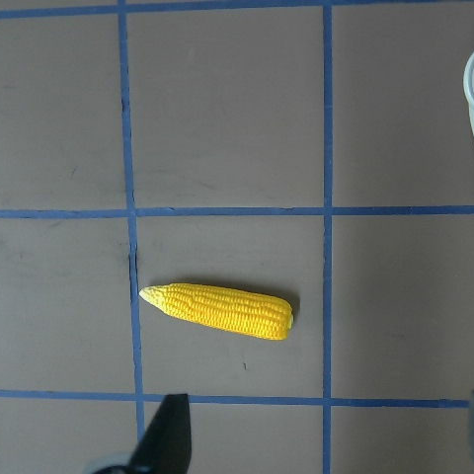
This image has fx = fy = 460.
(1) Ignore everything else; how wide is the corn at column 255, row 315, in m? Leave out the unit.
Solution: 0.045
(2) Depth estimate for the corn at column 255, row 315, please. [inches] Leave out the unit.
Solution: 20.3
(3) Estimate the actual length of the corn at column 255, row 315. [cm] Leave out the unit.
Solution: 18.4
